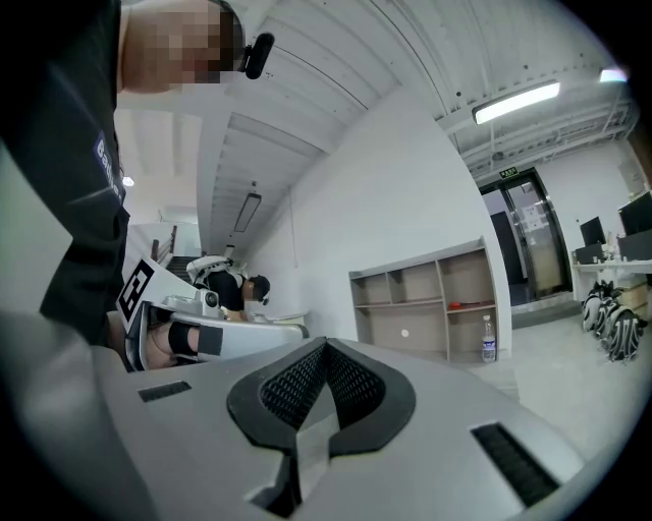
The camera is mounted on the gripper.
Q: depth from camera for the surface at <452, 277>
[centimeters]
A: The distance from the camera to the surface at <452, 277> is 71.4 centimeters.
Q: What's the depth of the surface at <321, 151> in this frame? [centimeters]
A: The depth of the surface at <321, 151> is 179.6 centimeters.
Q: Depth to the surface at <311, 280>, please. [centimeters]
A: The surface at <311, 280> lies at roughly 176.4 centimeters from the camera.
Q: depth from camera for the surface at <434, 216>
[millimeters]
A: The surface at <434, 216> is at a depth of 818 millimeters.
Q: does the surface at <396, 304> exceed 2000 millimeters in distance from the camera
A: nope
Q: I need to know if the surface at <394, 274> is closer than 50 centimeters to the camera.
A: nope
